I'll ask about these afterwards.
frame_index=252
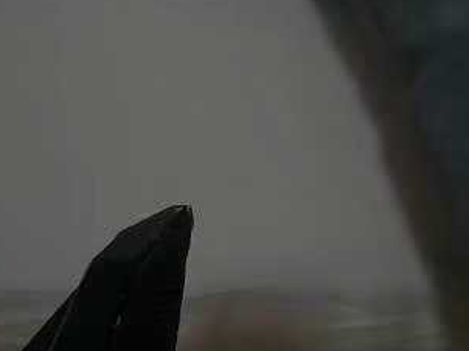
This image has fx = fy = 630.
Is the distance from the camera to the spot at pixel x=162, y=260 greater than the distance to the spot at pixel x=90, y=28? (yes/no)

no

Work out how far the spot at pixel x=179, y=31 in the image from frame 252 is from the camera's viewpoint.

about 36.1 cm

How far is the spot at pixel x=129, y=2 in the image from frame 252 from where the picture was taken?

about 37.8 cm

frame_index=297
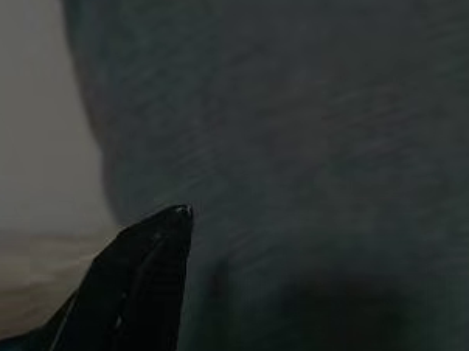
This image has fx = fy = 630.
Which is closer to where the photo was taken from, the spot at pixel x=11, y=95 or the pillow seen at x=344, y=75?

the pillow seen at x=344, y=75

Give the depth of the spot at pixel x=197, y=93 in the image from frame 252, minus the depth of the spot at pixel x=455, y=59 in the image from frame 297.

15.0 cm

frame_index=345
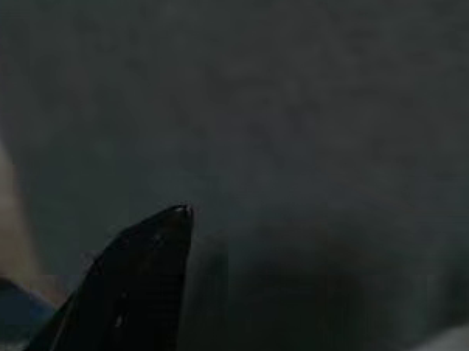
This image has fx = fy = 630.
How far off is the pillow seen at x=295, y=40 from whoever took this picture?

about 20.5 cm

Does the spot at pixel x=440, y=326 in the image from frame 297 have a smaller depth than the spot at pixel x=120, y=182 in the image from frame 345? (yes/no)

yes

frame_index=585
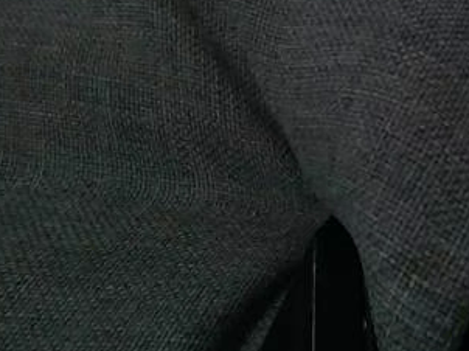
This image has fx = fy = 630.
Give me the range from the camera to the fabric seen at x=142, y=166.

about 10.5 cm

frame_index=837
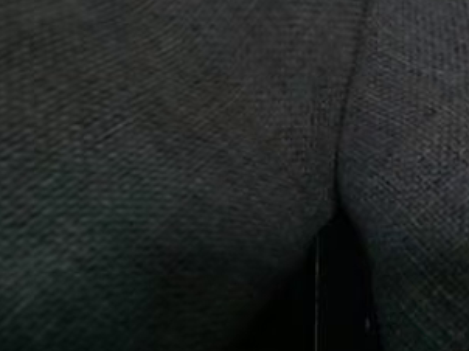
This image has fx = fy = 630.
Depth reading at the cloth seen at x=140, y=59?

about 7.2 cm

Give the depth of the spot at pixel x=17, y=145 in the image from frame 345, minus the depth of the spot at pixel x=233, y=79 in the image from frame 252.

-13.3 cm

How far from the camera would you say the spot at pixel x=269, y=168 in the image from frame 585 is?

about 10.6 cm

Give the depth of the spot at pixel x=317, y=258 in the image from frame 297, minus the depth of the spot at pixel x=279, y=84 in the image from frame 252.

-16.5 cm

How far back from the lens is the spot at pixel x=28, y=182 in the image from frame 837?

about 6.4 cm

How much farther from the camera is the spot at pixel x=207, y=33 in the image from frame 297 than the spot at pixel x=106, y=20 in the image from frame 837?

13.3 cm

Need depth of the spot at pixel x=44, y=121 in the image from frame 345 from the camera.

about 20.7 cm

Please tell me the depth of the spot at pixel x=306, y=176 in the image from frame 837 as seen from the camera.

about 7.9 cm

